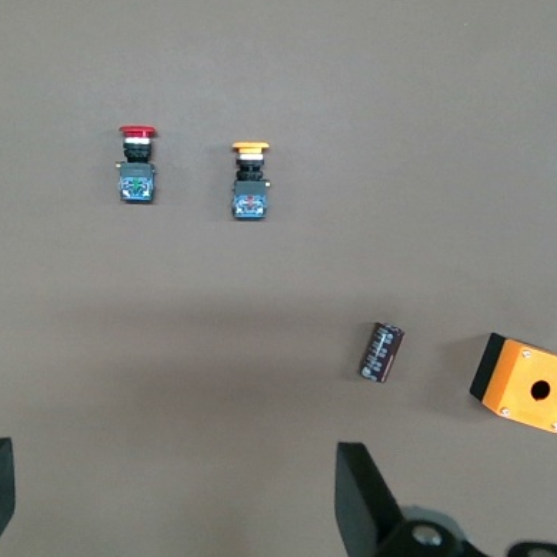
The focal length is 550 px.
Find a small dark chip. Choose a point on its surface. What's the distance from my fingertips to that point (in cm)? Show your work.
Where the fingertips would meet: at (180, 456), depth ≈ 16.4 cm
Small dark chip: at (386, 342), depth ≈ 60.2 cm
Forward = object depth - fingertip depth = 60.2 - 16.4 = 43.8 cm
Right of the fingertips ≈ 19.6 cm
Down from the fingertips ≈ 3.5 cm
Distance = √(forward² + right² + down²) = √(43.8² + 19.6² + 3.5²) = 48.1 cm
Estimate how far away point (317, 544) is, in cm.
65.6
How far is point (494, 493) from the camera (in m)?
0.651
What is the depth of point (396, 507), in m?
0.116
